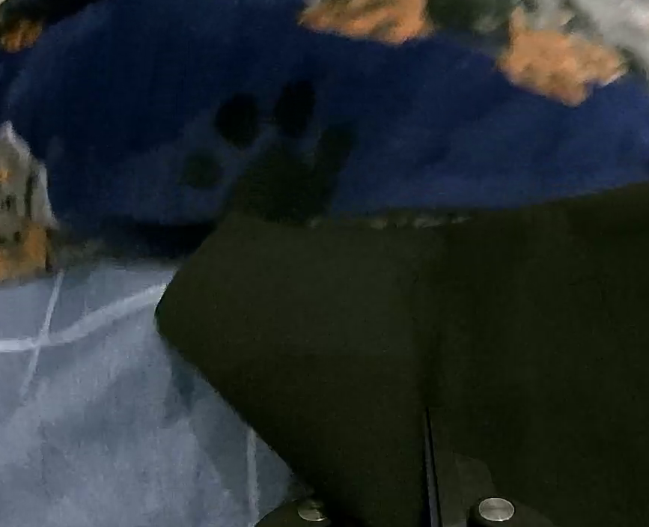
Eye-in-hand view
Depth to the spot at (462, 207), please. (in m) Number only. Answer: 0.217
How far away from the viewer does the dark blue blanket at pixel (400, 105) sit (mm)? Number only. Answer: 196
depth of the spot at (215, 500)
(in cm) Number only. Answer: 14.4
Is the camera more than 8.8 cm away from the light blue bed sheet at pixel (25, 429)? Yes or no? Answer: yes
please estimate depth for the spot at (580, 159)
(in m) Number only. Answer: 0.214
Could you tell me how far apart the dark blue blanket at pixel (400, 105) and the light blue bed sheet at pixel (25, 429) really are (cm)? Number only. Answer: 21.3
